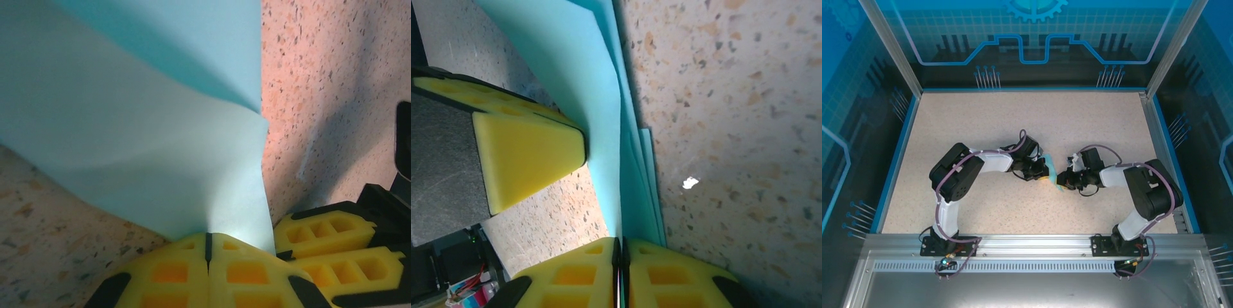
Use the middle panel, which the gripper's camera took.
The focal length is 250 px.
Measured only along the gripper's pointing direction, how far away from the fingertips is the paper at (603, 115)? (in mm)
18 mm.
Report the paper at (603, 115)'s offset above or below the gripper's aim line in the tool frame. (in mm)
46 mm up.
